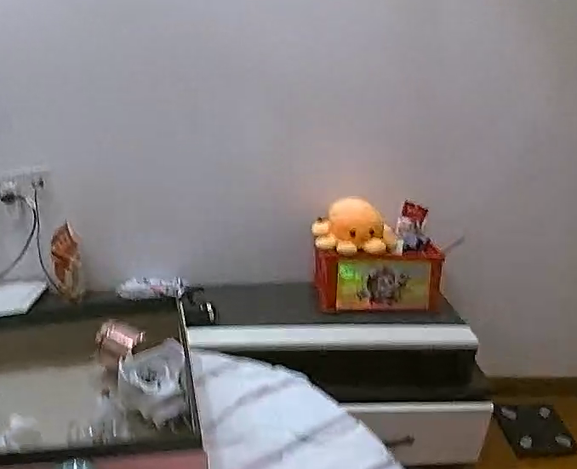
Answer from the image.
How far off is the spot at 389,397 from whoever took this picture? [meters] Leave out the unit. 1.21
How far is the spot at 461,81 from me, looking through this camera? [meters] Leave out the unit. 1.46
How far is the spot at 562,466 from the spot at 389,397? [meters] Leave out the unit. 0.70
